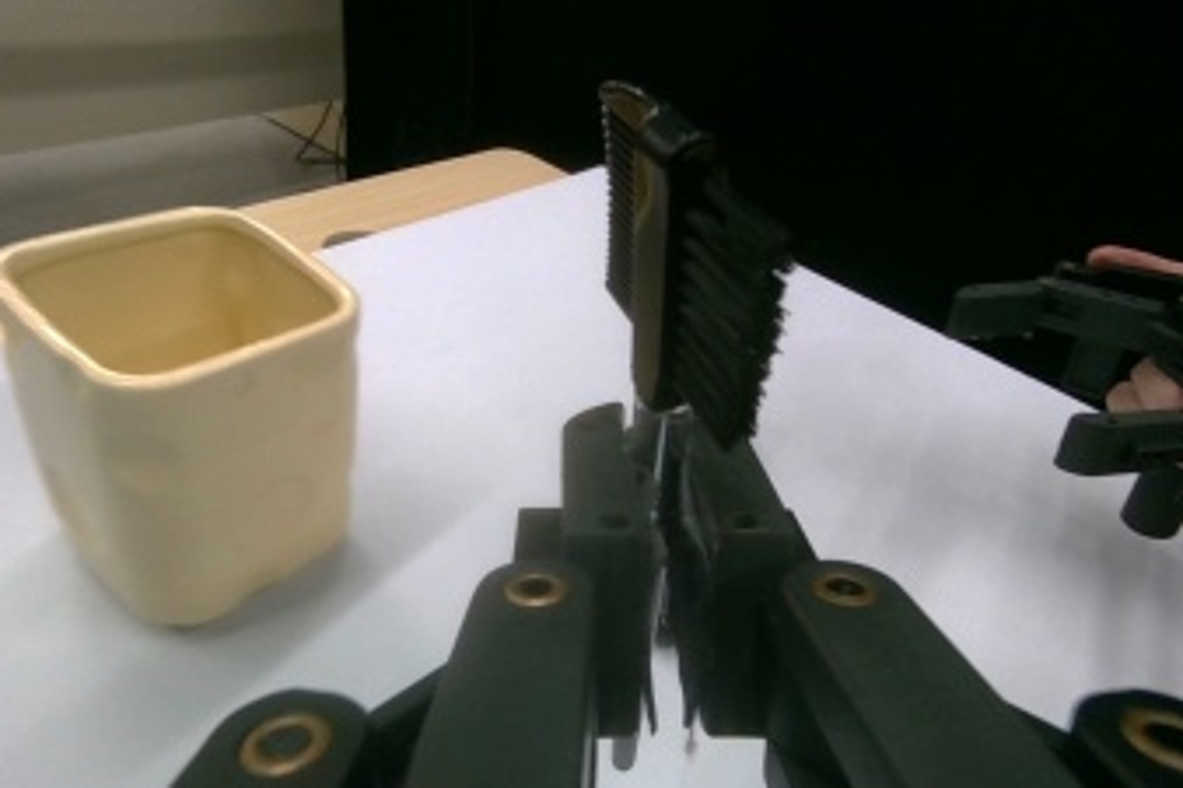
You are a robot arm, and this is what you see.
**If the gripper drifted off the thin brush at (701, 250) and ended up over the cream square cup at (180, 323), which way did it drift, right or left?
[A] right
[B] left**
B

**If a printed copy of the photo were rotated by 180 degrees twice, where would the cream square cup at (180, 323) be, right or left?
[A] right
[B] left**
B

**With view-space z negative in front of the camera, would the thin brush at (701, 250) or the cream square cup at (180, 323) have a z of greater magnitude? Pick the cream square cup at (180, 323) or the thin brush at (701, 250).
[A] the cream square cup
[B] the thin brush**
A

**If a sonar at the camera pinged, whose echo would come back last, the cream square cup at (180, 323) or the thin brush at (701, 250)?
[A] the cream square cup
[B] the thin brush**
A

